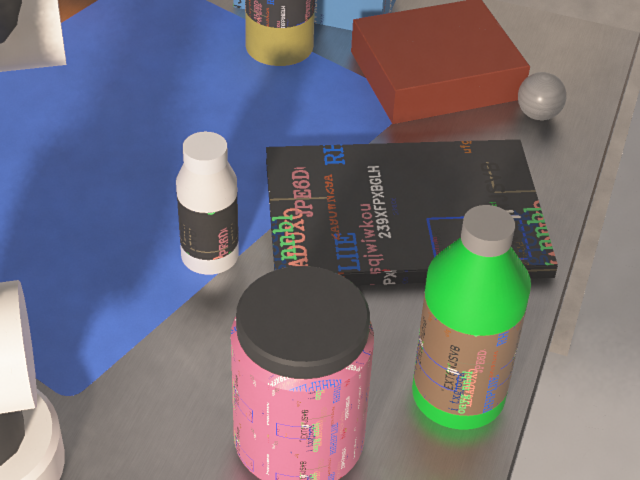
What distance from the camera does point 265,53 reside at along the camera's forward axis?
106.8cm

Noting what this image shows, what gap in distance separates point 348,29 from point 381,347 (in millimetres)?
371

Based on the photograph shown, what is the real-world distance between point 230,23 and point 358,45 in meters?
0.13

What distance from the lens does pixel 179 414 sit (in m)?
0.81

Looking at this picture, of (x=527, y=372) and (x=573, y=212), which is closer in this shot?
(x=527, y=372)

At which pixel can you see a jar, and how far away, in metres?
[301, 374], 0.689 metres

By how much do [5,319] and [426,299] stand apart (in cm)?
25.1

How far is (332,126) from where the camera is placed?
1.02 m

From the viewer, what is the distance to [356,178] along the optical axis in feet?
3.14

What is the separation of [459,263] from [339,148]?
275 millimetres

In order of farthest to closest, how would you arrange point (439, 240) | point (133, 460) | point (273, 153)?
point (273, 153) > point (439, 240) > point (133, 460)

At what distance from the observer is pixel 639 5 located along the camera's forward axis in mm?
1358

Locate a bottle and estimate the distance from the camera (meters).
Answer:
(207,205), 0.848 meters

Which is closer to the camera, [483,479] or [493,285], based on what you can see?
[493,285]

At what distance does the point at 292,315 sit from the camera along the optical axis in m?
0.71

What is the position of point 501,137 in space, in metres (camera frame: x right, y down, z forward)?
(0.149, -0.084, 1.016)

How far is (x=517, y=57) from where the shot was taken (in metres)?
1.03

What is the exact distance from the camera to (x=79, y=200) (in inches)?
37.31

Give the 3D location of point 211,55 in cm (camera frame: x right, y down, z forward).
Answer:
(-9.5, -16.2, 108.2)
